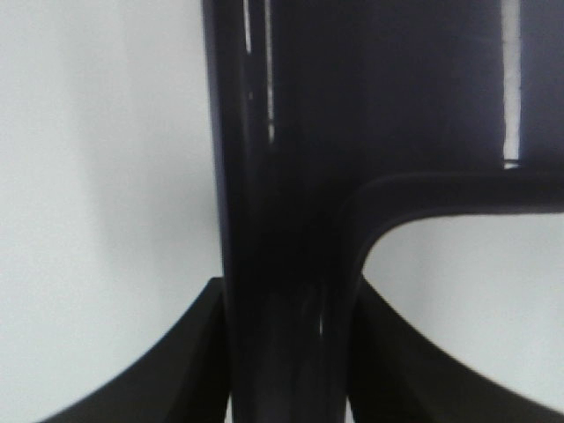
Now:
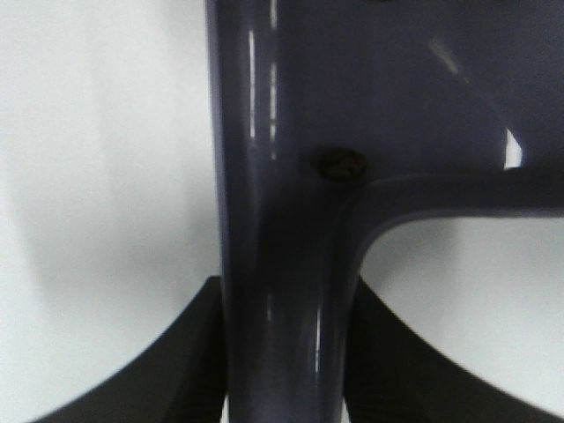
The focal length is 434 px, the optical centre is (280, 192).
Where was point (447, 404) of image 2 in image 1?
on the gripper
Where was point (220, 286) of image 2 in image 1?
on the gripper
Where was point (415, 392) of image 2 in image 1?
on the gripper
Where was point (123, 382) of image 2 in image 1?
on the gripper
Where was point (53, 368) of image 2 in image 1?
hidden
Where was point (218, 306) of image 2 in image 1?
on the gripper
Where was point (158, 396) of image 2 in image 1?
on the gripper
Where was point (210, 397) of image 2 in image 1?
on the gripper
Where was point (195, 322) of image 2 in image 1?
on the gripper
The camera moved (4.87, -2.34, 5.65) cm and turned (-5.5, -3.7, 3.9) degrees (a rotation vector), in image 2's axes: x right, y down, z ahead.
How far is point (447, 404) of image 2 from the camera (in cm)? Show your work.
In image 1: it moves with the camera, so can't triangulate
Estimated depth ≈ 6.3 cm
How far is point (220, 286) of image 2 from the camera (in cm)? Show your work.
In image 1: it moves with the camera, so can't triangulate
Estimated depth ≈ 10.9 cm
